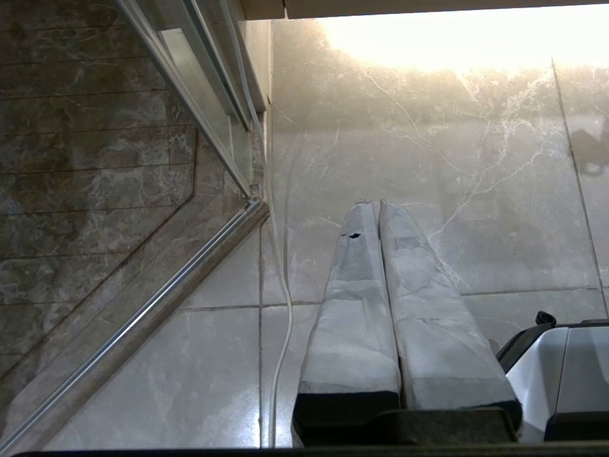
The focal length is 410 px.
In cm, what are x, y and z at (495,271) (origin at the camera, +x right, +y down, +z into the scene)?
(29.5, 6.5, 61.9)

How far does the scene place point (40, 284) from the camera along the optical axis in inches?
25.04

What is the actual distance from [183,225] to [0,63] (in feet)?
1.47

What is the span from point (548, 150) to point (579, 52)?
20.9 centimetres

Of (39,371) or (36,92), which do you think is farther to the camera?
(36,92)

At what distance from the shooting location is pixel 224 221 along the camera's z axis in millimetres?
643

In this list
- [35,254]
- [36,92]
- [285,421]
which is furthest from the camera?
[36,92]

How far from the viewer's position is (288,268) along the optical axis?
2.116ft

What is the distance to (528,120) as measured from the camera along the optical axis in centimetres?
68.0

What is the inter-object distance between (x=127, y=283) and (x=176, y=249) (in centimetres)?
8.4

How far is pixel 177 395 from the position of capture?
0.59m

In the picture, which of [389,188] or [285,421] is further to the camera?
[389,188]

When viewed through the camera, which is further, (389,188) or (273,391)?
(389,188)

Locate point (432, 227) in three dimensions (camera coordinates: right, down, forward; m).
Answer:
(0.203, -0.003, 0.646)

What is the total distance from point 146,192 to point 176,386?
0.972 feet

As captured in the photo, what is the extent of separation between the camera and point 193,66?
0.45 m

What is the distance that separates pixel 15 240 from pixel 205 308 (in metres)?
0.30

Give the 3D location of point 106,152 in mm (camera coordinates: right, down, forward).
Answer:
(-317, -124, 695)

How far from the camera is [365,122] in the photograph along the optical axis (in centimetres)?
70.5

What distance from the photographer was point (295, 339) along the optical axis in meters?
0.61

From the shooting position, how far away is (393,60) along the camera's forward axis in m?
0.73

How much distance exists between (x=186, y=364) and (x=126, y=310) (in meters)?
0.12

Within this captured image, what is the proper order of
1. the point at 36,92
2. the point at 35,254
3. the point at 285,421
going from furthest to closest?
the point at 36,92
the point at 35,254
the point at 285,421
